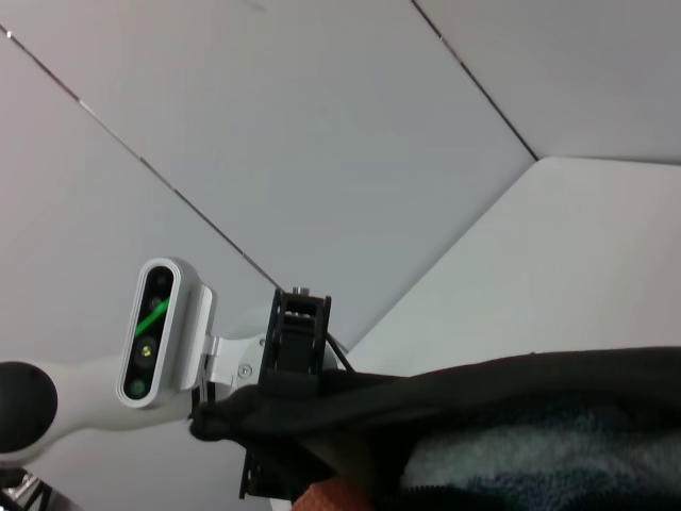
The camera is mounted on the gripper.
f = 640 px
how much further is the surface at (378, 124) than the surface at (638, 58) from the cam
Give it in mm.
262 mm
Would you say the surface at (61, 379) lies more than 200 mm from where the camera is? Write 1 for yes and 0 for no.
1
Would you say the surface at (111, 186) sits under 310 mm away from the camera? Write 1 for yes and 0 for no.
0
Checking: how far is the surface at (60, 456) from my camera right now (mm)?
823 mm
Estimate the distance from the camera to the surface at (247, 252). Give it in mm.
848 mm
Measure the surface at (61, 379) to the surface at (247, 252), straight line. Give it in mm.
455 mm
Let me check the distance from the surface at (378, 124) to the surface at (60, 456). Give it in mm.
593 mm
What's the distance from my viewpoint to the surface at (45, 70) (mm)?
740 mm
